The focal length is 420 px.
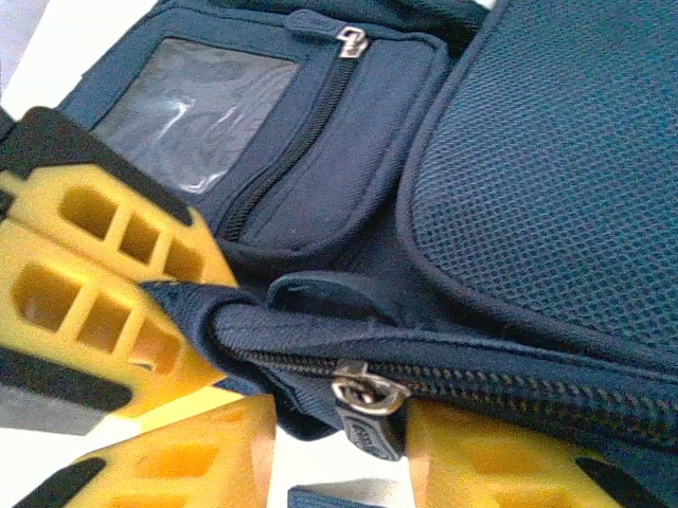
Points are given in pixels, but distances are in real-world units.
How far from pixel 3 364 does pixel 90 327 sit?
16 millimetres

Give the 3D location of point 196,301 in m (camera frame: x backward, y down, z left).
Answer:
(-0.089, 0.009, 0.030)

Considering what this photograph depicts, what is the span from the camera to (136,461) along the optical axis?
63 millimetres

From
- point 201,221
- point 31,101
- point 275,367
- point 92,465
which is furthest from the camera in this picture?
point 31,101

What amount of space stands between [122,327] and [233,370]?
2.5 cm

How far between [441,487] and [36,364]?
70mm

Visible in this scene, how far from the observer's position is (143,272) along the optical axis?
9.3 centimetres

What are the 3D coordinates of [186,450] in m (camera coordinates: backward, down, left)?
(-0.070, 0.033, 0.026)

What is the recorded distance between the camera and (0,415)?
68 mm

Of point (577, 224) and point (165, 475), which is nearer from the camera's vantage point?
point (165, 475)

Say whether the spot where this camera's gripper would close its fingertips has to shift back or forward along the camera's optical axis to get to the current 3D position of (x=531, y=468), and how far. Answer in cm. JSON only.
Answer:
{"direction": "back", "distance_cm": 3.1}

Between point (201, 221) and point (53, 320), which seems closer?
point (53, 320)

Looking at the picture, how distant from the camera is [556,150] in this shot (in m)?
0.096

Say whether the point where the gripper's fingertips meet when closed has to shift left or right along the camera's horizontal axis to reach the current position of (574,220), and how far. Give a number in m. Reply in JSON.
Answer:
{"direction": "right", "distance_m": 0.049}

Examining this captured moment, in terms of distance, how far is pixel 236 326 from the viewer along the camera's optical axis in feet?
0.278

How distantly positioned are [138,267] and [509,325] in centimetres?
8.1

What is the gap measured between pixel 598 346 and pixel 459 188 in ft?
0.148

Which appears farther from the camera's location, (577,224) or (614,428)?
(577,224)

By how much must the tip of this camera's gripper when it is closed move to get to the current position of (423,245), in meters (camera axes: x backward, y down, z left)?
(-0.006, -0.039, -0.019)

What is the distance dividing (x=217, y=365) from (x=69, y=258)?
0.118ft

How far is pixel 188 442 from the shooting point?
70mm

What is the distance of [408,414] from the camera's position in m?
0.082

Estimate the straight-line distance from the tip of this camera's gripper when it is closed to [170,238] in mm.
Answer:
58

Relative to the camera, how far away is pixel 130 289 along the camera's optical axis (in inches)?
3.48

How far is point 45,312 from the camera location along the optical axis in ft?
0.258

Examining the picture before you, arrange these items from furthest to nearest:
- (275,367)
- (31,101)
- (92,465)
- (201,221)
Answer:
(31,101) > (201,221) > (275,367) > (92,465)

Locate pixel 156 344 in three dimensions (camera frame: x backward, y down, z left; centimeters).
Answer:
(-9.2, 1.9, 4.0)
